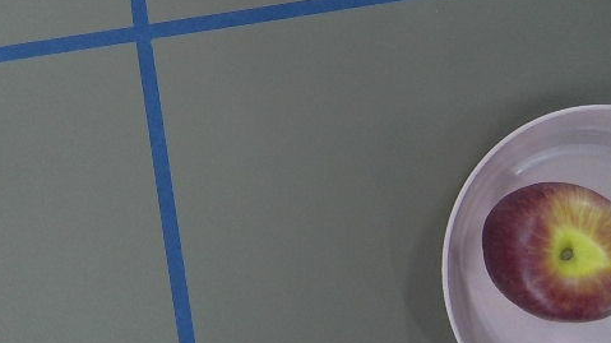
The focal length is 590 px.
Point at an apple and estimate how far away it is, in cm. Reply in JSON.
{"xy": [560, 246], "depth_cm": 30.9}
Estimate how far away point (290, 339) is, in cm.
37.2
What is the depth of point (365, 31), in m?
0.39
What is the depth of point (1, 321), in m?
0.37
